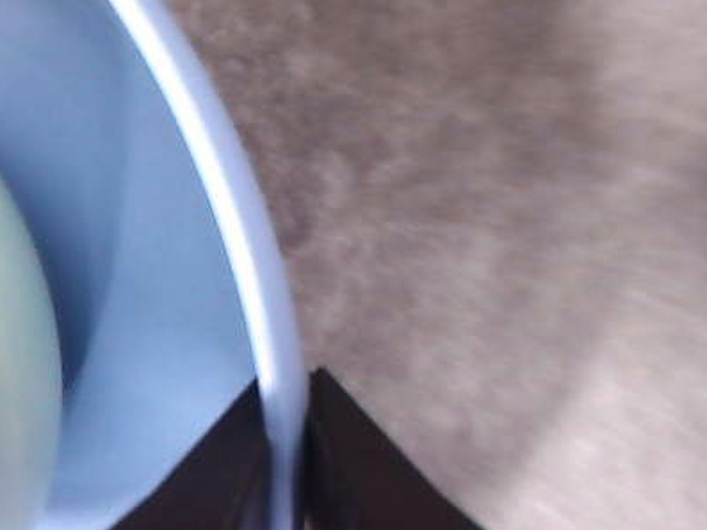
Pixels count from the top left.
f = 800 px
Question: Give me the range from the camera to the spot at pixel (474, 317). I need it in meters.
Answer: 0.154 meters

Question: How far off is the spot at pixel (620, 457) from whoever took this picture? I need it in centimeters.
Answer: 14.7 centimeters

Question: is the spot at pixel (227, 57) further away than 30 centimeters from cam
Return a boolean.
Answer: false

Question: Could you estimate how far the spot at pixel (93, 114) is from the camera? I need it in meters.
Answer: 0.136 meters

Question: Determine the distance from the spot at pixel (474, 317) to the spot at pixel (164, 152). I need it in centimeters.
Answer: 6.6 centimeters

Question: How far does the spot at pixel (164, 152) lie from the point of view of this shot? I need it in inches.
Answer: 5.0 inches

